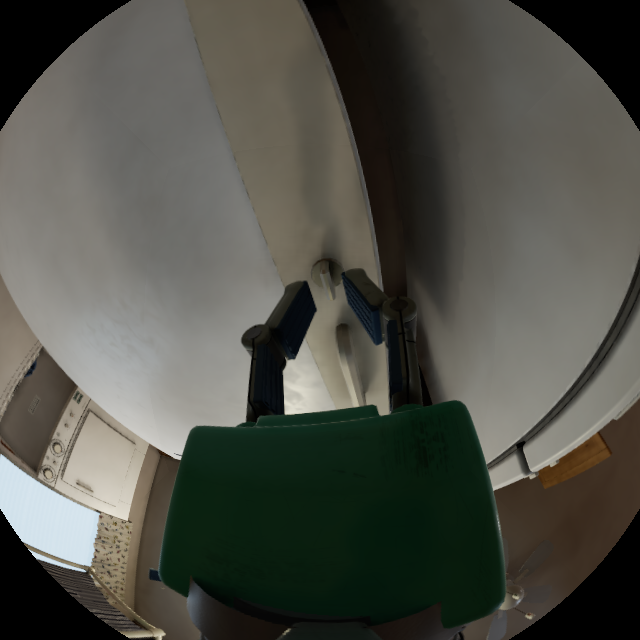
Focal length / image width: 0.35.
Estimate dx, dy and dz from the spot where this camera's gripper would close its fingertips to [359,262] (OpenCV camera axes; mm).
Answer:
(23, -29, 25)

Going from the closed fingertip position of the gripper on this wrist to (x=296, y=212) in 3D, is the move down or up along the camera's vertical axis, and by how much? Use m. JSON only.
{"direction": "up", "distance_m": 0.057}

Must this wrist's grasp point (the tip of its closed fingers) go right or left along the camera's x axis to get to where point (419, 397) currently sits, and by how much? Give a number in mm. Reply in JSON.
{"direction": "right", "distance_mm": 26}

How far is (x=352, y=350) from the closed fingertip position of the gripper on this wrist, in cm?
6.1

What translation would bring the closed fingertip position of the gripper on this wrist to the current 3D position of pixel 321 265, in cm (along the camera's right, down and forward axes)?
(-0.4, -2.4, 1.6)

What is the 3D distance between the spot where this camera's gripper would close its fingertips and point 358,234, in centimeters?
5.1

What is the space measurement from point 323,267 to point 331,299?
22 millimetres

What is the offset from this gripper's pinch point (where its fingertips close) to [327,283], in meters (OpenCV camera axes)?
(0.000, -0.012, 0.014)

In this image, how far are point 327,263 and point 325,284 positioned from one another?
0.016 metres

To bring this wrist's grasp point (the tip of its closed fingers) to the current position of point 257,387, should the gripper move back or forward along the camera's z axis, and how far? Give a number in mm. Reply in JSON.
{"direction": "back", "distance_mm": 51}

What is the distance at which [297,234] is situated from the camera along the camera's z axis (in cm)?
14.0

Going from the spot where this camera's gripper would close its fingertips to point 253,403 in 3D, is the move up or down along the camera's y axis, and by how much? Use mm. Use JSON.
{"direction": "down", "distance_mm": 40}

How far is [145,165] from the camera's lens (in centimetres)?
9.9

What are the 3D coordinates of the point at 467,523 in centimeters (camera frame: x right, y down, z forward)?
(2.4, 3.3, 2.0)

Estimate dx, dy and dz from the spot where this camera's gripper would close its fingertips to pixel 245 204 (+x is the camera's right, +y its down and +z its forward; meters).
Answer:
(-0.054, -0.064, 0.001)

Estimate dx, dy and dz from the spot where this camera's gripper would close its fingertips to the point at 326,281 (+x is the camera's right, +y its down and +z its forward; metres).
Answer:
(-0.001, -0.013, 0.013)

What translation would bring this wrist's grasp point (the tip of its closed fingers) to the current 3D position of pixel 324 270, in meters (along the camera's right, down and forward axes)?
(-0.002, -0.020, 0.010)

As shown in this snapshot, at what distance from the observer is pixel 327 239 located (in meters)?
0.142

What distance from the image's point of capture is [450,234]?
0.387m
